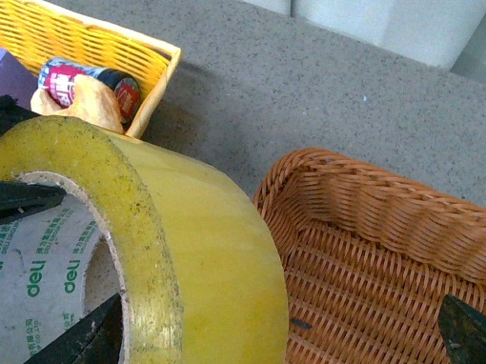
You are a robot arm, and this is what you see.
> To back away from the brown basket at (x=373, y=244), should the gripper move toward the right or left side of the image?
Left.
> Moving the brown basket at (x=373, y=244) away from the photo's centre by pulling: which side is the puller on, right or left?
Right.
> For someone behind the camera facing the same way, is the wide yellowish translucent tape roll at (x=151, y=225) on their right-hand side?
No.
